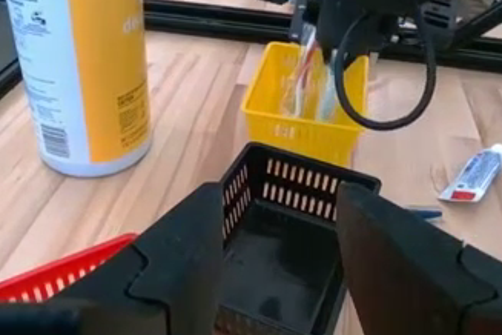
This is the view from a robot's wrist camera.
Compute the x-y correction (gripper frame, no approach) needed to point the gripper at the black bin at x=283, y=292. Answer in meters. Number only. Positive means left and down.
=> (-0.022, 0.183)
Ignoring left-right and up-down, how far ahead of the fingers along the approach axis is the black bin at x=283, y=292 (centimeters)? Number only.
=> 20.0
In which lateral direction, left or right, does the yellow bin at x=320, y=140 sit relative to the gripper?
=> right
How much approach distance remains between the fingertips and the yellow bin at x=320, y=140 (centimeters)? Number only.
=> 32.8
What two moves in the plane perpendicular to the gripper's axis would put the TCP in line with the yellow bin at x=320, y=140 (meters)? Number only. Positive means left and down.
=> (-0.065, 0.116)
